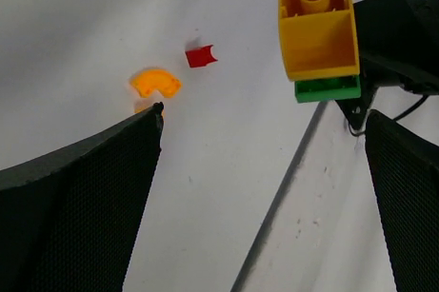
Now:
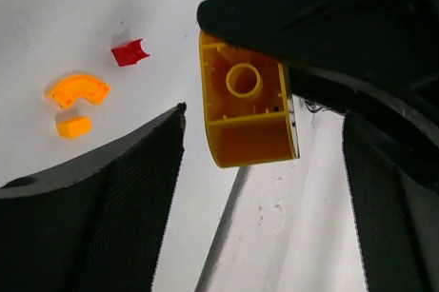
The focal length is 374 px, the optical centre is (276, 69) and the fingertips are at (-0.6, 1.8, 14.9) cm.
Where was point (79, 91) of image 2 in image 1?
[156, 84]
